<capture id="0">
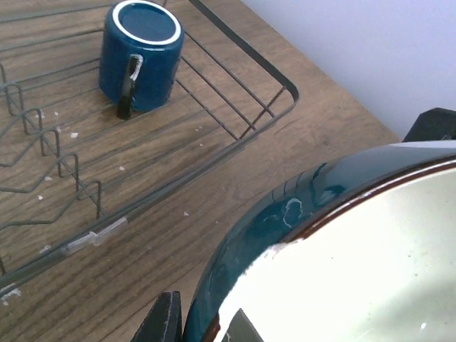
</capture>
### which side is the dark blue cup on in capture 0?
left

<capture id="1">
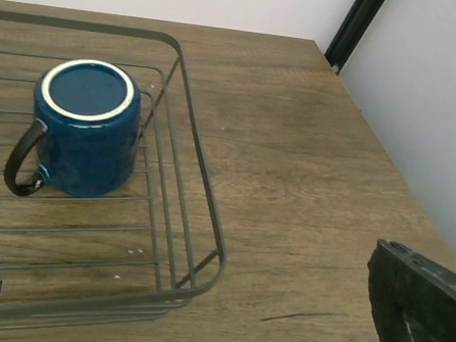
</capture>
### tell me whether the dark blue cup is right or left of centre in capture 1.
left

